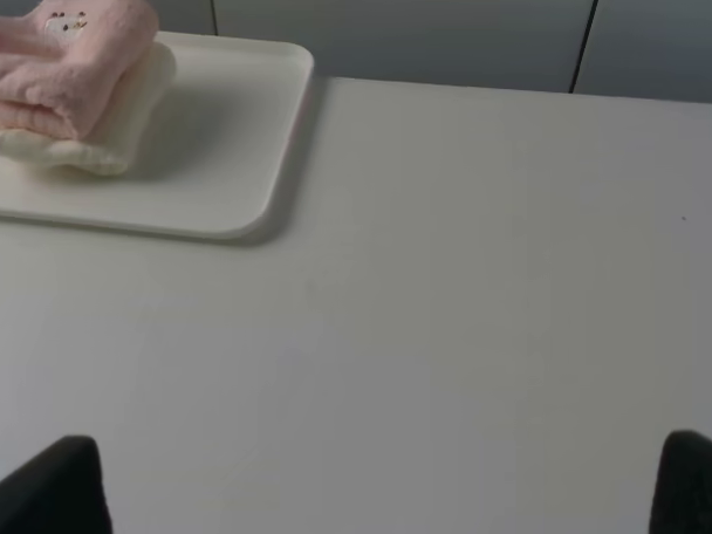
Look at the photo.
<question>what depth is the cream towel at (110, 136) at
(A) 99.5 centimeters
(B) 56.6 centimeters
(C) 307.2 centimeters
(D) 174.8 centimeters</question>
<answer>B</answer>
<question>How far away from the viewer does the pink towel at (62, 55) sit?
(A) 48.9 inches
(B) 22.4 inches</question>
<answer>B</answer>
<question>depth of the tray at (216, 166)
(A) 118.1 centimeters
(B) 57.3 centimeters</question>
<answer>B</answer>
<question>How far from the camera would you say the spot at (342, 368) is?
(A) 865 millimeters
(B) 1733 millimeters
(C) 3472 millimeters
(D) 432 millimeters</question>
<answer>D</answer>
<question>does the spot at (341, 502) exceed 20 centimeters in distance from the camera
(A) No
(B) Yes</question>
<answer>B</answer>
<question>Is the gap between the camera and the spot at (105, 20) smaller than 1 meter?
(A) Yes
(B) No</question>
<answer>A</answer>
